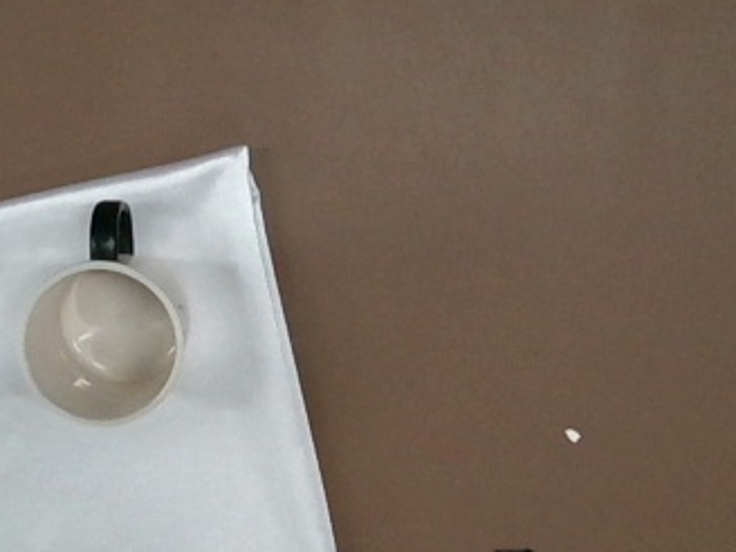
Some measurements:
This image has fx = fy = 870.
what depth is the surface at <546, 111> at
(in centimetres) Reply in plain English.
Looking through the camera, the surface at <546, 111> is about 57.4 centimetres away.
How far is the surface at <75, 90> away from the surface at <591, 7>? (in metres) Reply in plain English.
The surface at <591, 7> lies at a distance from the surface at <75, 90> of about 0.338 metres.
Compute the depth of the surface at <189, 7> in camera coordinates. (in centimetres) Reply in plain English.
The surface at <189, 7> appears at a camera distance of 54.6 centimetres.
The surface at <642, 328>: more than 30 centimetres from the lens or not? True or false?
true
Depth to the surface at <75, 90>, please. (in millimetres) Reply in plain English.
Seen from the camera, the surface at <75, 90> lies at a depth of 546 millimetres.
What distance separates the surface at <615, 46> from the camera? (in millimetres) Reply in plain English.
The range from the camera to the surface at <615, 46> is 572 millimetres.
